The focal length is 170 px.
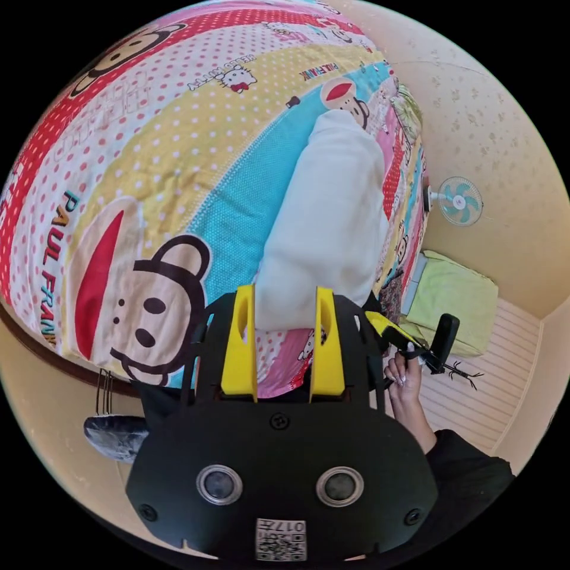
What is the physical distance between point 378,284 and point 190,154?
589 mm

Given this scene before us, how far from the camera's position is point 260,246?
191mm

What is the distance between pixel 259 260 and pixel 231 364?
14.4 centimetres

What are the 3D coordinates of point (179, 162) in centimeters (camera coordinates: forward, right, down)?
(10.3, -9.6, -11.2)

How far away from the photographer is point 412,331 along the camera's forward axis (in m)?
1.539

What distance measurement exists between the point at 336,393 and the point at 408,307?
6.347 feet

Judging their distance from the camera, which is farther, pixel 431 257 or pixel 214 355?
pixel 431 257

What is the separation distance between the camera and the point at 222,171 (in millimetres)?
133

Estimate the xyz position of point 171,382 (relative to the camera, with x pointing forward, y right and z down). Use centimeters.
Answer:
(15.2, -13.9, 11.0)

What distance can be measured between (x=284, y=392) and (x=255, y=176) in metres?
0.406

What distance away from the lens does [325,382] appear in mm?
64

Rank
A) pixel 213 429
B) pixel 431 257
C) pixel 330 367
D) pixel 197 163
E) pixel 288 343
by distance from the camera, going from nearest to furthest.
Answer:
1. pixel 213 429
2. pixel 330 367
3. pixel 197 163
4. pixel 288 343
5. pixel 431 257

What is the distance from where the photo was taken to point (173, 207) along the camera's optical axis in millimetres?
116

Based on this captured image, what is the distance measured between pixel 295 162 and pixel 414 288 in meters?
1.929

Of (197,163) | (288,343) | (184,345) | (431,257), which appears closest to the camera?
(197,163)

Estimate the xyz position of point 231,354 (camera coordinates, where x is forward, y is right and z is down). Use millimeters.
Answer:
(74, -27, 31)

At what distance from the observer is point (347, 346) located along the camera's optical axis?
0.258ft

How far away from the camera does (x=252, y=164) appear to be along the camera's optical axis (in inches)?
5.89

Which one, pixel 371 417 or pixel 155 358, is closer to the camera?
pixel 371 417

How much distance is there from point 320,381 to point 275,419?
0.025 meters

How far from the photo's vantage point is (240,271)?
0.183 metres

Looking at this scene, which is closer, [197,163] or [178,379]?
[197,163]

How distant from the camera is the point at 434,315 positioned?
1321 mm
